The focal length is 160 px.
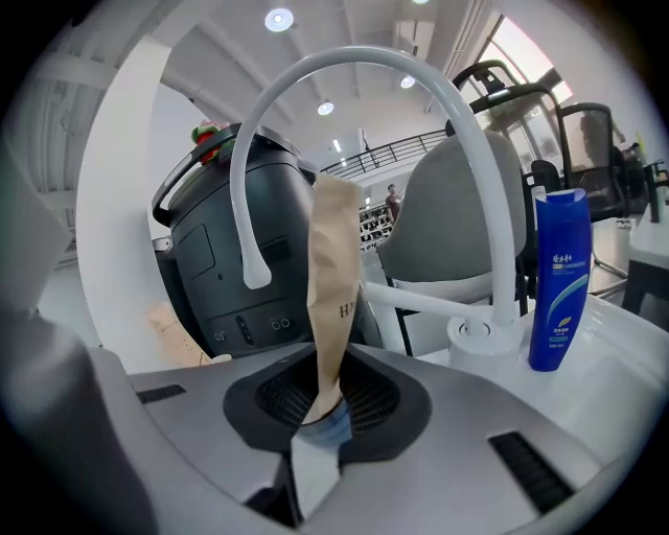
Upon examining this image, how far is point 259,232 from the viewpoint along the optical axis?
0.328 meters

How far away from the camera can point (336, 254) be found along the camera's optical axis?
7.7cm

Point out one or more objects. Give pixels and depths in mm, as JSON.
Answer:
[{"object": "sleeved toothbrush", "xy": [332, 281], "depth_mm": 79}]

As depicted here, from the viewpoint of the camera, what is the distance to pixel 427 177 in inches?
9.36

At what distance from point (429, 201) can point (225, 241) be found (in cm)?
45.2

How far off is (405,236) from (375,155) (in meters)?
5.886

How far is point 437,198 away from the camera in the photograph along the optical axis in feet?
0.812

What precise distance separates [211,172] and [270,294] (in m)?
0.359

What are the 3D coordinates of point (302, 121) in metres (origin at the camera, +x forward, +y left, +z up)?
(4.161, 1.057, 4.748)

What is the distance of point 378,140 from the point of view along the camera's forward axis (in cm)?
461.5

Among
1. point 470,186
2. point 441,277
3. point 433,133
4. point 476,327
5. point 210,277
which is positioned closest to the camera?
point 476,327

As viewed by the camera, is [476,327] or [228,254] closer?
[476,327]

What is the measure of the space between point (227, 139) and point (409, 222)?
0.442 m

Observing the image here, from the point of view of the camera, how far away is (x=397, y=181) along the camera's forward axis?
4.849 m

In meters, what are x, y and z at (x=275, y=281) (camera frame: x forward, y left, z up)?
(0.337, 0.131, -0.040)

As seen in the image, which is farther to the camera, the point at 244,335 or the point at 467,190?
the point at 244,335

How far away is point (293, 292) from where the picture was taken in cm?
33.9

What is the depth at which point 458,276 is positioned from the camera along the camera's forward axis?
0.294 meters
